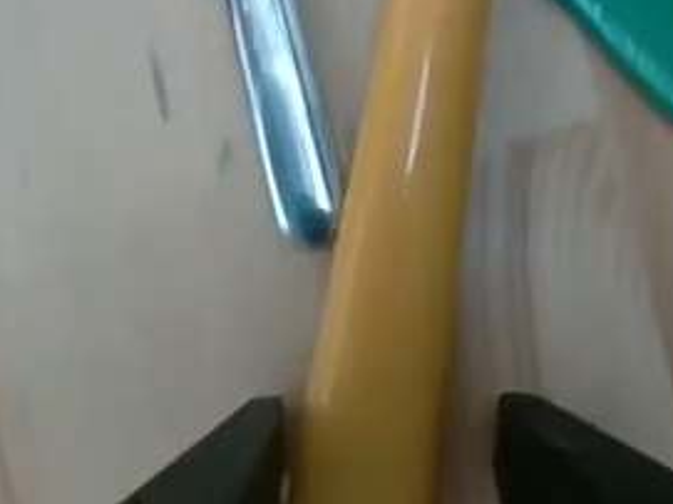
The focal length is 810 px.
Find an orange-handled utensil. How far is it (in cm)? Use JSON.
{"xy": [366, 448], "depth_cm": 9.2}
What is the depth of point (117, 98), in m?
0.099
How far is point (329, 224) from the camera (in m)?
0.097
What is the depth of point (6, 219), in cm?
9.9
